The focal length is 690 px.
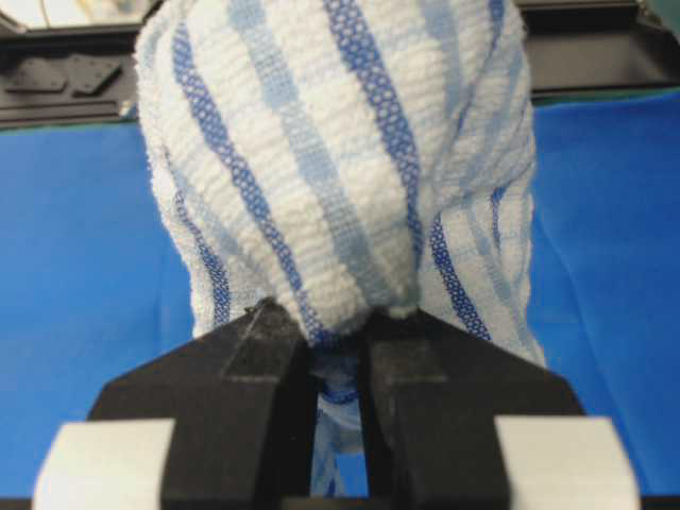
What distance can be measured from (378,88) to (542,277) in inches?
16.03

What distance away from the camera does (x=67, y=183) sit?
0.578m

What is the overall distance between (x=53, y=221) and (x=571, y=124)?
0.447 metres

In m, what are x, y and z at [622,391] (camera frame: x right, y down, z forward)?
(0.173, 0.076, 0.417)

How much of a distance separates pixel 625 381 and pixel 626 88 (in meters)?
0.360

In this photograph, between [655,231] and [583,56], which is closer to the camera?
[655,231]

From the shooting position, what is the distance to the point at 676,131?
0.606 m

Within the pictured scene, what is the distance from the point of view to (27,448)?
1.311ft

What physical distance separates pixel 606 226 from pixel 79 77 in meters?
0.532

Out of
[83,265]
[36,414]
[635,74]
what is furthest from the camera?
[635,74]

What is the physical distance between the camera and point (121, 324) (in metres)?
0.466

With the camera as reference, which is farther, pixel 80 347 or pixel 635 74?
pixel 635 74

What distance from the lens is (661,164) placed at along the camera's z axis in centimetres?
57.3

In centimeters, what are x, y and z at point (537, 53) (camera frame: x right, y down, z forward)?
(21.0, -22.2, 72.2)

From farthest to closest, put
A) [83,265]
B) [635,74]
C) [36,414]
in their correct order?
[635,74] → [83,265] → [36,414]

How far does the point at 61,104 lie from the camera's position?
67.8 centimetres

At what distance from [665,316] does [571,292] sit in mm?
62

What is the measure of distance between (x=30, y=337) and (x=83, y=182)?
16.8cm

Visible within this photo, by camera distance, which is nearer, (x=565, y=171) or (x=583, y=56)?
(x=565, y=171)

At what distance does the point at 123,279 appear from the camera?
49.6cm

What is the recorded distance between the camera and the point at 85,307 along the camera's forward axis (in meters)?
0.478

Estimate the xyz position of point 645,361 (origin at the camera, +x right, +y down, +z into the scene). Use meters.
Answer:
(0.194, 0.060, 0.432)

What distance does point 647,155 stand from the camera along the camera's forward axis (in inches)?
22.91
